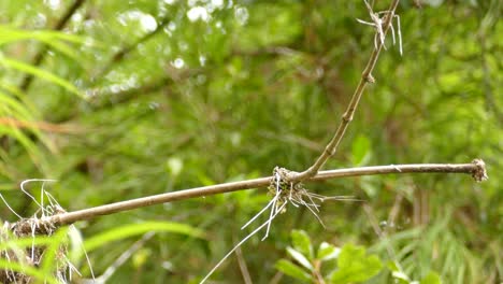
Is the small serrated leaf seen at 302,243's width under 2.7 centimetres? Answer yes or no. Yes.
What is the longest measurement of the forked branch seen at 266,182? 29 centimetres.
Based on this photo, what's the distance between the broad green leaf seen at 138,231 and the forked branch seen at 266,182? 13 centimetres.
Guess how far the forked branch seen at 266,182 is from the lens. 69 centimetres.
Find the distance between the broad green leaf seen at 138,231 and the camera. 58 centimetres.
